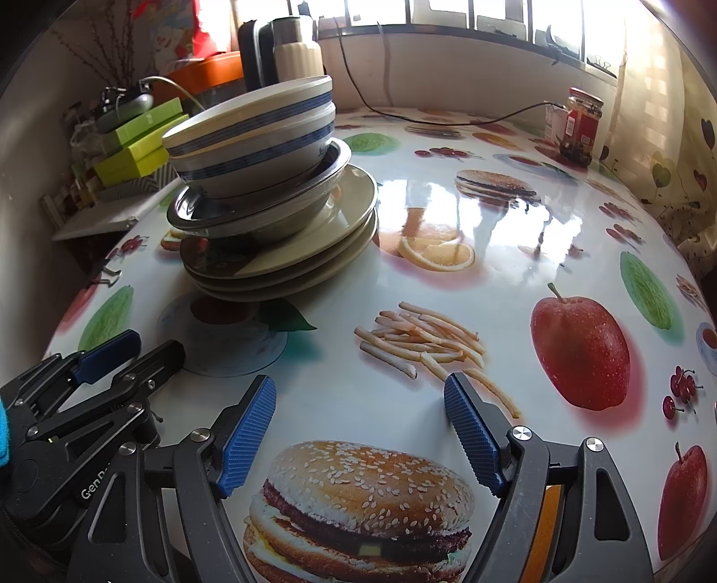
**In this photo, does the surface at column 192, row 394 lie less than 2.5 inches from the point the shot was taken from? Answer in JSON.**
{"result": false}

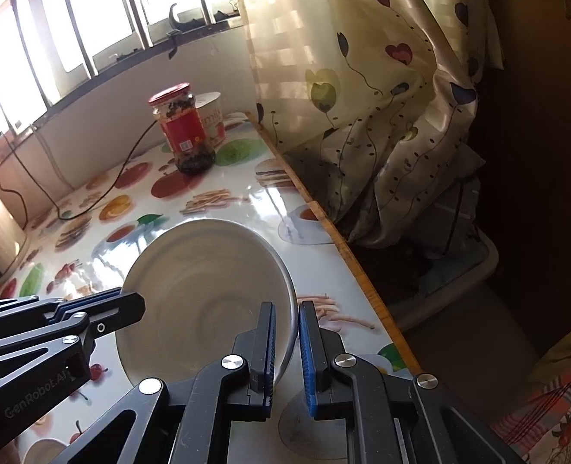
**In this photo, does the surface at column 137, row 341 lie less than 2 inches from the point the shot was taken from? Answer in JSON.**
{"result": false}

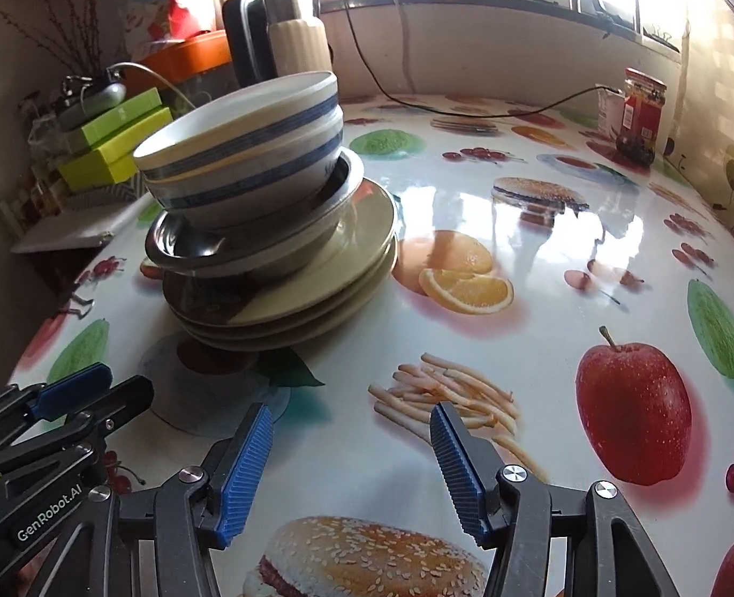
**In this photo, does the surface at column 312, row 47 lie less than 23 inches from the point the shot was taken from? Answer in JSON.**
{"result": true}

